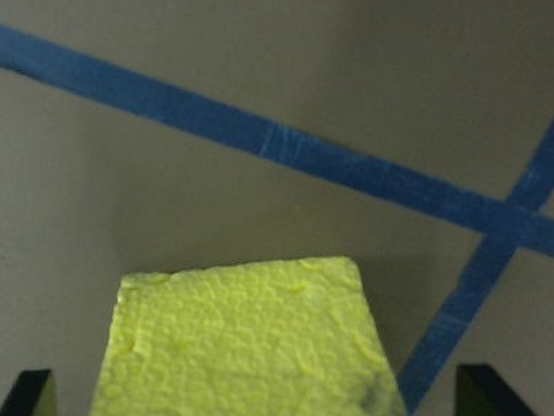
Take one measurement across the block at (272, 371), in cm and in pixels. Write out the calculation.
Physical size ≈ 5.8 cm
Opposite edges: (101, 371), (390, 371)
Size in pixels = 390 - 101 = 289 px
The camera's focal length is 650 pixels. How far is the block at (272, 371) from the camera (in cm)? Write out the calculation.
Depth = focal length · physical size / size in pixels = 650 · 5.8 / 289 = 13.0 cm
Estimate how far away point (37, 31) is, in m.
0.148
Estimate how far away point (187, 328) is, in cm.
14.6
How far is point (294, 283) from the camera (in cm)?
15.9
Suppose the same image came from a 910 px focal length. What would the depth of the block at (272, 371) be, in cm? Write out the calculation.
Depth = focal length · physical size / size in pixels = 910 · 5.8 / 289 = 18.3 cm
